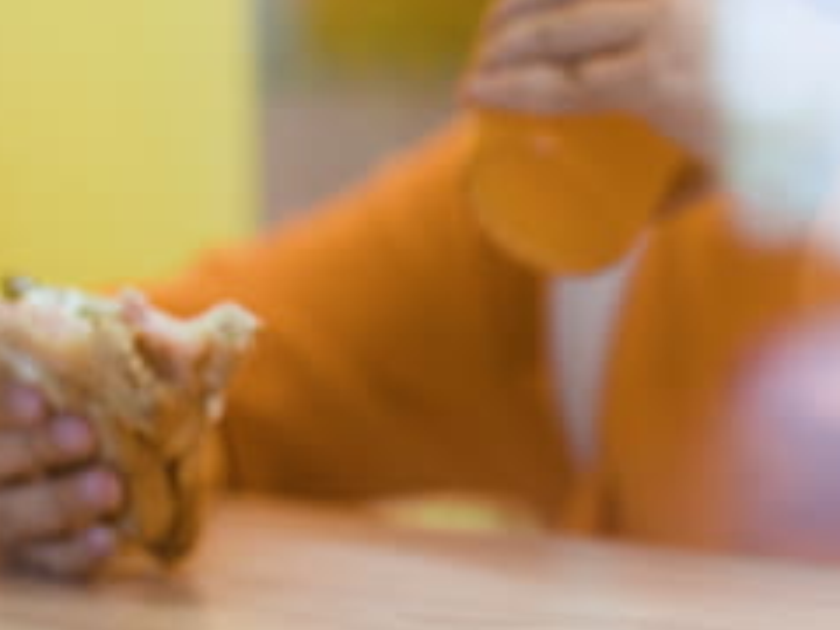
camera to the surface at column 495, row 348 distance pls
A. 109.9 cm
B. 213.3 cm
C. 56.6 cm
A
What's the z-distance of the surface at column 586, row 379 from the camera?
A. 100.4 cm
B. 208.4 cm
A
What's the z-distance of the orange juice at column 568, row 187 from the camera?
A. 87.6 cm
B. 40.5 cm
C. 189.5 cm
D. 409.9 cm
A
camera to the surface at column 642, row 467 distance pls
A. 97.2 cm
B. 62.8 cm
A
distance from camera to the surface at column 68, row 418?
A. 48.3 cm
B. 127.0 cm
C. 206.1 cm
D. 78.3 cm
D
